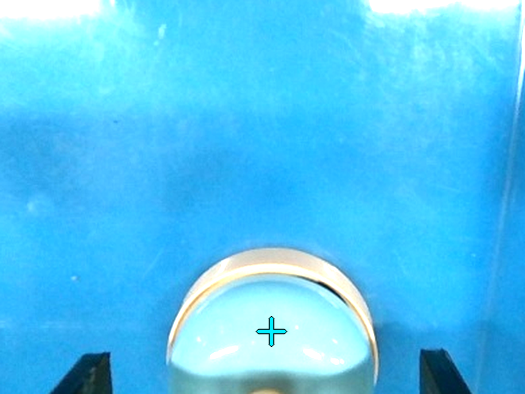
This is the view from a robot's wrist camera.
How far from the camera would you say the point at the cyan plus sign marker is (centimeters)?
13.2

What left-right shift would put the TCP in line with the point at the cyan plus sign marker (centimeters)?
right: 0.3

